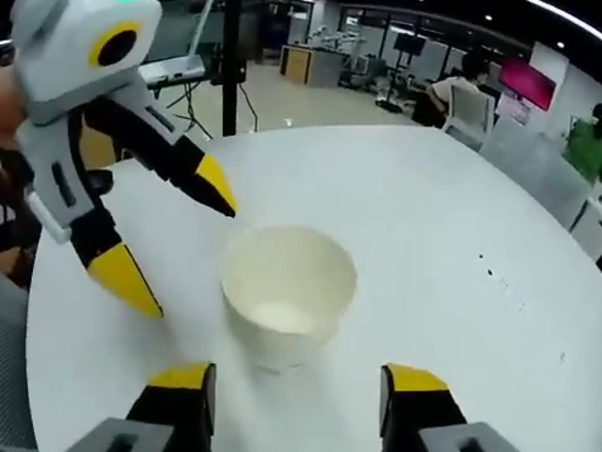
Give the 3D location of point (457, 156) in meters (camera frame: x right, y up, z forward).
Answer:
(0.492, 0.223, 0.713)

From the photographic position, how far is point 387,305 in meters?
0.269

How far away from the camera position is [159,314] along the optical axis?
5.41 inches

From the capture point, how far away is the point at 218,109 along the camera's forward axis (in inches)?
106.84

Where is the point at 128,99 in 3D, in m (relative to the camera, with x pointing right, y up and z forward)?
(-0.119, 0.089, 0.140)

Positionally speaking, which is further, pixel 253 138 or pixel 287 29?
pixel 287 29

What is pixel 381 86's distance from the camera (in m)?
4.217

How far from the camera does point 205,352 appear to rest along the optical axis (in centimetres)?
20.1

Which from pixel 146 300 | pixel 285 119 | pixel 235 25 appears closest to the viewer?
pixel 146 300

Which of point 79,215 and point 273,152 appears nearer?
point 79,215

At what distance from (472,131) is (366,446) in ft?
6.450

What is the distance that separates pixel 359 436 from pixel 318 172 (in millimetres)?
398

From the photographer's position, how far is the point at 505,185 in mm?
637

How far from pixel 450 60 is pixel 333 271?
502.3cm

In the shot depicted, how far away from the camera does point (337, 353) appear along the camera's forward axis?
220 mm

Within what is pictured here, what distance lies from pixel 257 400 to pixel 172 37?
600.2 centimetres

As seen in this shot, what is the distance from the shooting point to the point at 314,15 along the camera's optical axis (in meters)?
4.281

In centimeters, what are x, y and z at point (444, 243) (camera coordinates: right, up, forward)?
(22.3, -2.6, 36.9)

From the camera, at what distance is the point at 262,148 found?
50.5 cm

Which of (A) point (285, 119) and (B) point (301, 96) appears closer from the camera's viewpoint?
(A) point (285, 119)

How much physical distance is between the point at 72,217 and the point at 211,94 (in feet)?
12.434

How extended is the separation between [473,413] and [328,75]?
4838 mm

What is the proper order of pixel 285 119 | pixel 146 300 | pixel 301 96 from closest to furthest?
pixel 146 300, pixel 285 119, pixel 301 96
